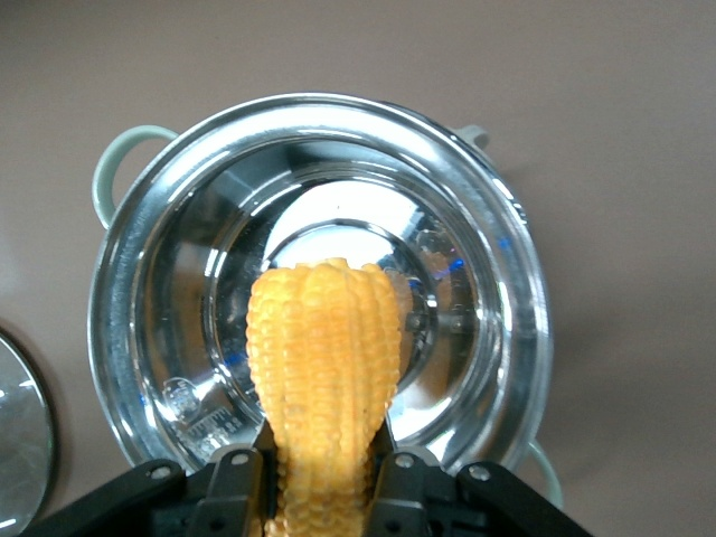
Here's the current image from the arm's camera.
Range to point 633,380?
12.0 in, roughly.
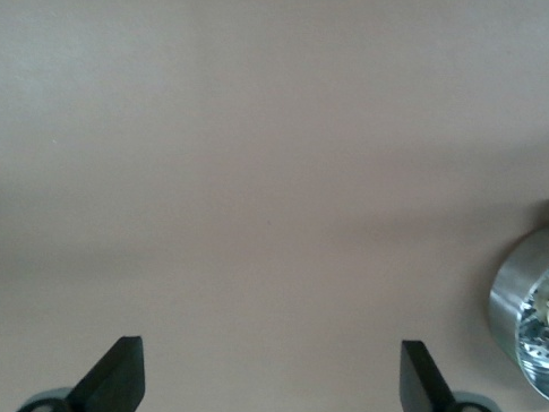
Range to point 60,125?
21.3 in, roughly.
